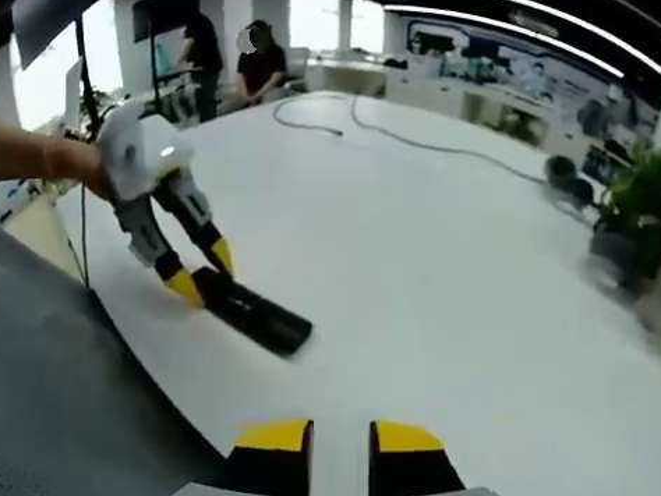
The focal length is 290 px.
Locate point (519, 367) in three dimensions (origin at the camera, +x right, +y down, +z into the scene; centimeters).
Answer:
(18.5, 11.2, 22.8)

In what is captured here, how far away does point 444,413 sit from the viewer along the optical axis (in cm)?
20.0

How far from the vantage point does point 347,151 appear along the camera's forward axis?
0.613 m

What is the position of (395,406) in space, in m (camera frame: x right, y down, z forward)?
(0.052, 0.126, 0.208)

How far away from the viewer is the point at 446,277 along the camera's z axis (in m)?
0.323

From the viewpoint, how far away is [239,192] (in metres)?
0.468

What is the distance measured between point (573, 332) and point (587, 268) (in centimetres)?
17.5

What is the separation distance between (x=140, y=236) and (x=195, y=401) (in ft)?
0.510

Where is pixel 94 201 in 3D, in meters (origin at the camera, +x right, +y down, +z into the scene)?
(-0.512, -0.117, 0.484)

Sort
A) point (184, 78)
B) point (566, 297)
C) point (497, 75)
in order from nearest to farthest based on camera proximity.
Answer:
point (566, 297) → point (184, 78) → point (497, 75)

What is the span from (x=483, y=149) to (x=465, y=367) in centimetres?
68.9

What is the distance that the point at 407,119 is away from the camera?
0.887 meters

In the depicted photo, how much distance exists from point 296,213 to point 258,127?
481mm

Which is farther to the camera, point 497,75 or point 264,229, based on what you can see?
point 497,75

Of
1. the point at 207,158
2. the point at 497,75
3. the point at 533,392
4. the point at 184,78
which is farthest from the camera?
the point at 497,75

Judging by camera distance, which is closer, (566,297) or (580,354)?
(580,354)

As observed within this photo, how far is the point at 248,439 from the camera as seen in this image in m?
0.082

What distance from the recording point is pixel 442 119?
0.944 m

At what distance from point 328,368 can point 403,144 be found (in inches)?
23.53

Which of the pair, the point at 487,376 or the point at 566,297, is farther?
the point at 566,297

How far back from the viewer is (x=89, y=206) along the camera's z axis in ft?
1.526

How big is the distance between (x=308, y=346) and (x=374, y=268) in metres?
0.125

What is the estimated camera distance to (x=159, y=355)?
23.4 centimetres
